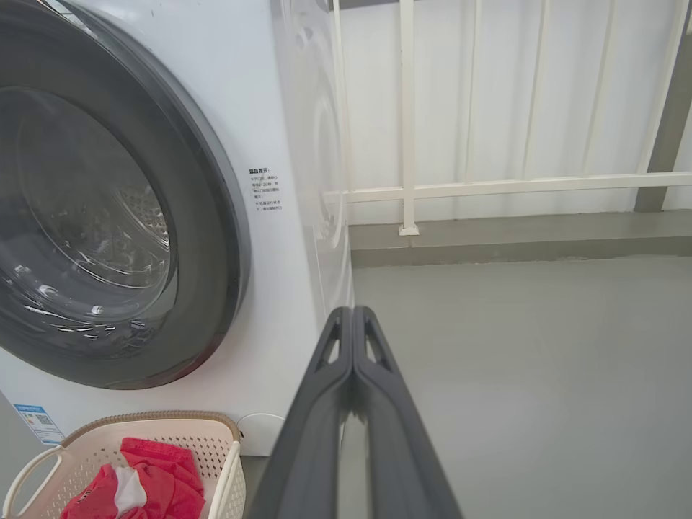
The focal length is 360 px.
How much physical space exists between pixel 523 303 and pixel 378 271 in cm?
51.2

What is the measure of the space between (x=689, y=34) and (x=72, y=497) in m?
2.021

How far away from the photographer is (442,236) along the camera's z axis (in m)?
1.394

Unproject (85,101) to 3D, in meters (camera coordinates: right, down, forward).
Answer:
(-0.268, -0.163, 0.365)

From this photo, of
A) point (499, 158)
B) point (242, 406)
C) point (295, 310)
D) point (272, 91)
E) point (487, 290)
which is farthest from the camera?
point (499, 158)

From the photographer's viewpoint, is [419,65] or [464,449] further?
[419,65]

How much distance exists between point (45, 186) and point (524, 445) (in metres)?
0.896

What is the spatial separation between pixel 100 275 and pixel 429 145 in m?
1.185

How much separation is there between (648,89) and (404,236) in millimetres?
991

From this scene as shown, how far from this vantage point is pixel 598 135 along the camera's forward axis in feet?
4.385

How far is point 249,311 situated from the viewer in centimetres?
47.9

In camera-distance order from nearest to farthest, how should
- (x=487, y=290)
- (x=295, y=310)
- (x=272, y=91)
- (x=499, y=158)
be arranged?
(x=272, y=91) < (x=295, y=310) < (x=487, y=290) < (x=499, y=158)

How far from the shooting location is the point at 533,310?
1025mm

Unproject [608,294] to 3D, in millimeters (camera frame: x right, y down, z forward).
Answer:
(791, 106, 1058)

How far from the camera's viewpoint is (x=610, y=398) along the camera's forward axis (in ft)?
2.306

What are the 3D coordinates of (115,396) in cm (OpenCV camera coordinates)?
(-39.6, 23.5, 57.7)

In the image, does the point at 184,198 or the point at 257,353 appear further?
the point at 257,353

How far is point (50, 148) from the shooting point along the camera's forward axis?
1.541 feet

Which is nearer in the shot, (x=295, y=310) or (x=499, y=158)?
(x=295, y=310)

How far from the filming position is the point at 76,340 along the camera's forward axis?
0.502 meters

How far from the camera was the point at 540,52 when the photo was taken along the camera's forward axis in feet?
3.941

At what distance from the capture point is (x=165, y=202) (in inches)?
15.87

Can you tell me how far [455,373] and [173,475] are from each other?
0.612 meters
